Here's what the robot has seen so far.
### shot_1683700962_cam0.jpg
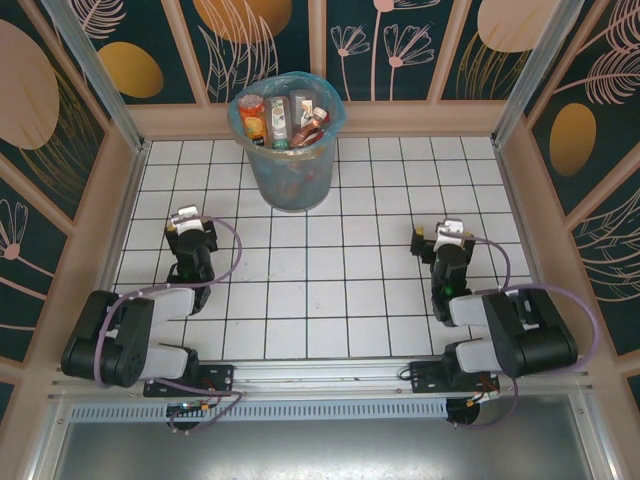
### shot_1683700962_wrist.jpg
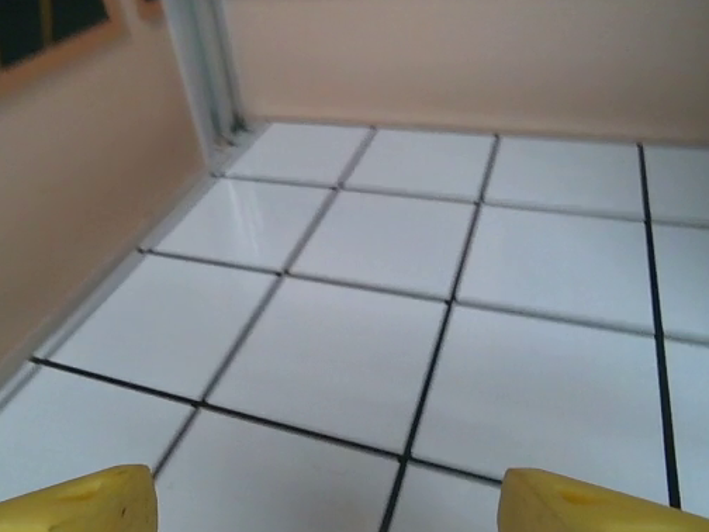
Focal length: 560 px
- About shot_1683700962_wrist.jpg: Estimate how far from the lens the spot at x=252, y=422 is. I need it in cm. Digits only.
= 24.8
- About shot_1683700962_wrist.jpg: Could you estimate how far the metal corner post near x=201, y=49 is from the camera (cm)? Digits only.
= 50.2
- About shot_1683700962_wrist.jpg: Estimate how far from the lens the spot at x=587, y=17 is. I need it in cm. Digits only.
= 42.2
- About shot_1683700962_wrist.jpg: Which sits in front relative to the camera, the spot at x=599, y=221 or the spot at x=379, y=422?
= spot at x=379, y=422
